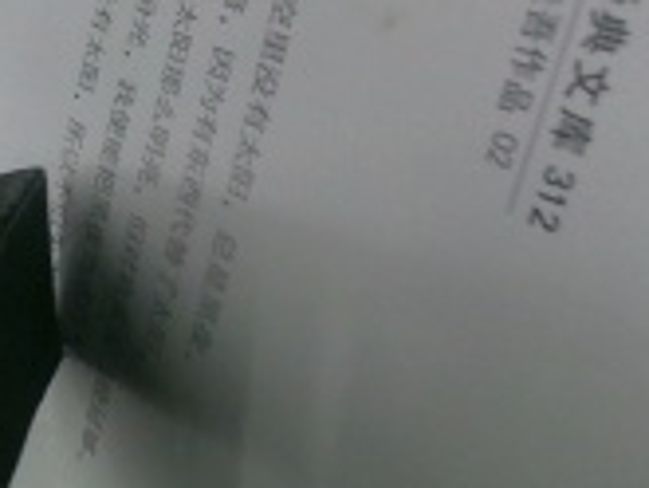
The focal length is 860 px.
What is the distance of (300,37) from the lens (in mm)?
81

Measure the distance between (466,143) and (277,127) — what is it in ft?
0.064

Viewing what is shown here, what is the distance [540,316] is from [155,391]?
0.144ft

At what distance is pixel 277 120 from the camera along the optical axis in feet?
0.272

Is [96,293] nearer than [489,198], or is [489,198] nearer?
[489,198]

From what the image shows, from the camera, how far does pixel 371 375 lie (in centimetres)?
8.0

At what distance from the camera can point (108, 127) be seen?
9.5cm

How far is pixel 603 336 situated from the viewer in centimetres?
6.8

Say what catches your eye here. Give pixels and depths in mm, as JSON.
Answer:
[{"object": "white cover", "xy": [344, 96], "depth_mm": 79}]

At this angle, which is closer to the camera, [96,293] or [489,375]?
[489,375]

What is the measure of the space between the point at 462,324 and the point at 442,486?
14mm

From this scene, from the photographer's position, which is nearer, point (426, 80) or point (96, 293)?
point (426, 80)

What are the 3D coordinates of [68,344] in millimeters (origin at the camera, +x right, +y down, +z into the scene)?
(-31, 12, 101)

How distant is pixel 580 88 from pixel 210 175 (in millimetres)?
38

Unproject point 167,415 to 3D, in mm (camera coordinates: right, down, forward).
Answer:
(-17, 19, 93)

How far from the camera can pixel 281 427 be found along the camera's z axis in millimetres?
86

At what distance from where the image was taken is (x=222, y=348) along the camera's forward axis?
3.49 inches

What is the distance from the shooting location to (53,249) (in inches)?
3.95
